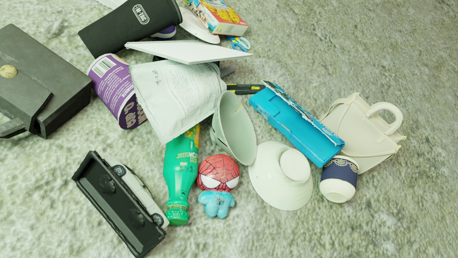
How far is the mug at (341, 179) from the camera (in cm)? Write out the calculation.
Edges: (338, 155), (338, 203)
Actual size ≈ 11.5 cm
Apparent size = 203 - 155 = 48 px
Focal length ≈ 330 px
Depth = focal length × actual size / apparent size = 330 × 11.5 / 48 = 79.1 cm
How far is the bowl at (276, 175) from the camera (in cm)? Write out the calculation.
Edges: (279, 142), (279, 209)
Actual size ≈ 15.6 cm
Apparent size = 209 - 142 = 67 px
Depth = focal length × actual size / apparent size = 330 × 15.6 / 67 = 76.8 cm
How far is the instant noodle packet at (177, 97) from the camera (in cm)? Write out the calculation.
Edges: (134, 90), (226, 90)
Actual size ≈ 18.7 cm
Apparent size = 226 - 134 = 92 px
Depth = focal length × actual size / apparent size = 330 × 18.7 / 92 = 67.1 cm
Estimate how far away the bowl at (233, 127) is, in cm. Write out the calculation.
Edges: (219, 97), (252, 164)
Actual size ≈ 16.4 cm
Apparent size = √((252 - 219)² + (164 - 97)²) = 75 px
Depth = focal length × actual size / apparent size = 330 × 16.4 / 75 = 72.2 cm
